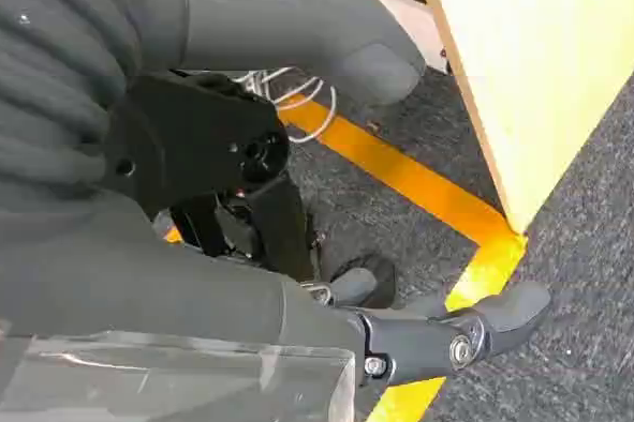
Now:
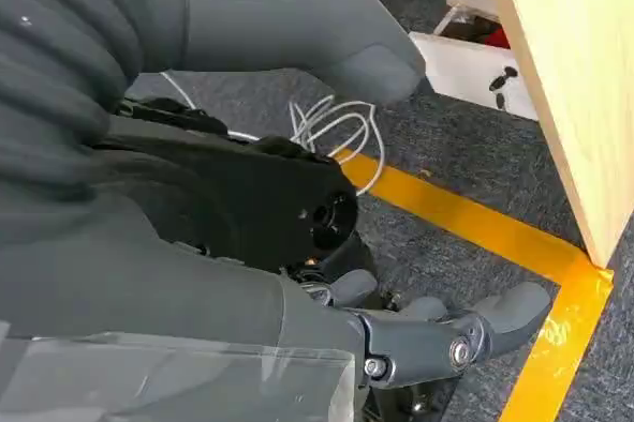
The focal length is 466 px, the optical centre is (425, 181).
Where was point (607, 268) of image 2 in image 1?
[523, 234]
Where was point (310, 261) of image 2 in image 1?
[240, 194]
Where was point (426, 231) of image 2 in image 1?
[365, 182]
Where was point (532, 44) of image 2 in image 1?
[455, 27]
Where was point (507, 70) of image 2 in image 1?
hidden
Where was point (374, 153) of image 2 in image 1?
[326, 102]
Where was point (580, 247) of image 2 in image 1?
[501, 213]
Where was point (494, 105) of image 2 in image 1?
[445, 71]
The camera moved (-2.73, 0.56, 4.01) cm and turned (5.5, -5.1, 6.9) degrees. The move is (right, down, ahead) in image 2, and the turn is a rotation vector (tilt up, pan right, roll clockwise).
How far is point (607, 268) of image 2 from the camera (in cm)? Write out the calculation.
Match in image 1: (523, 234)
Lens distortion: small
With the camera's turn undone = (523, 234) rotated by (-5.5, 5.1, -6.9) degrees = (578, 266)
Shift in x = 578 - 607 = -29 px
Pixels from centre = 578 - 425 = 153 px
Depth = (focal length * move right - pixels from centre * move ahead) / shift = (466 * (-2.73) - 153 * 4.01) / (-29) = (-1272.18 - 613.53) / (-29) = -1885.71 / (-29) = 65.0 cm
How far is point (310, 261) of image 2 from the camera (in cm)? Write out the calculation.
Match in image 1: (240, 194)
Lens distortion: small
With the camera's turn undone = (240, 194) rotated by (-5.5, 5.1, -6.9) degrees = (290, 257)
Shift in x = 290 - 310 = -20 px
Pixels from centre = 290 - 425 = -135 px
Depth = (focal length * move right - pixels from centre * move ahead) / shift = (466 * (-2.73) - (-135) * 4.01) / (-20) = (-1272.18 - (-541.35)) / (-20) = -730.83 / (-20) = 36.5 cm
